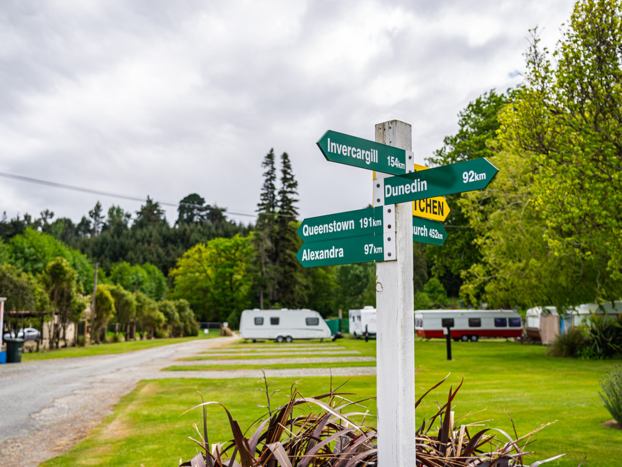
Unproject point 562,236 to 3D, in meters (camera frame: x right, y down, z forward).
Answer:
(7.90, 0.10, 16.67)

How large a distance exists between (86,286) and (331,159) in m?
67.9

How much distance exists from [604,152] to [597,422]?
534 cm

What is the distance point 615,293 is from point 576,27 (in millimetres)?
11839

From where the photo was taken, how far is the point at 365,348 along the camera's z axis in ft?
87.8

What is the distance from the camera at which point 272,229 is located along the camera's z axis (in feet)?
168

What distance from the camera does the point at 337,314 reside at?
200 ft

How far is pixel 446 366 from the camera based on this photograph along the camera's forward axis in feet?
56.4

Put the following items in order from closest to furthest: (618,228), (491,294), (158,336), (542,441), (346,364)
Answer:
1. (542,441)
2. (618,228)
3. (346,364)
4. (491,294)
5. (158,336)

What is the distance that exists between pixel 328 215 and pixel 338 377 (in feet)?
39.0

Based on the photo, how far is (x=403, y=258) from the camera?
8.10ft

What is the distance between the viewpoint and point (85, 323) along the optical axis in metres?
34.2

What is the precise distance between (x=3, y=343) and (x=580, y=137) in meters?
26.1

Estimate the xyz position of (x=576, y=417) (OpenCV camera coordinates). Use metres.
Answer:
(4.02, 2.78, 8.06)

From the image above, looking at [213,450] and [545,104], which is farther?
[545,104]

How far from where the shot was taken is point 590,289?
63.8 feet

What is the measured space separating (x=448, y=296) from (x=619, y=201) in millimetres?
45946

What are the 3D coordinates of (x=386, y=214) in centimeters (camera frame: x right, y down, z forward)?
(37, -10, 260)

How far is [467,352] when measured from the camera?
24213mm

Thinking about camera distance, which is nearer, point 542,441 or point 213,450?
point 213,450

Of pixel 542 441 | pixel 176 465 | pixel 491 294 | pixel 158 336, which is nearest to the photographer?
pixel 176 465

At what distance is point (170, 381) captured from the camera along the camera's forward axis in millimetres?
13509

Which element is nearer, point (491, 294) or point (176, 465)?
point (176, 465)
